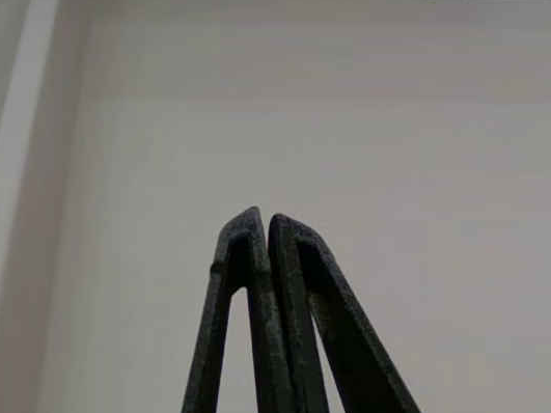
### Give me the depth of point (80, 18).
393 millimetres

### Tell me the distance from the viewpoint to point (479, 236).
331 millimetres

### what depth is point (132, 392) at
260 millimetres

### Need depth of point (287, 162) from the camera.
354 millimetres

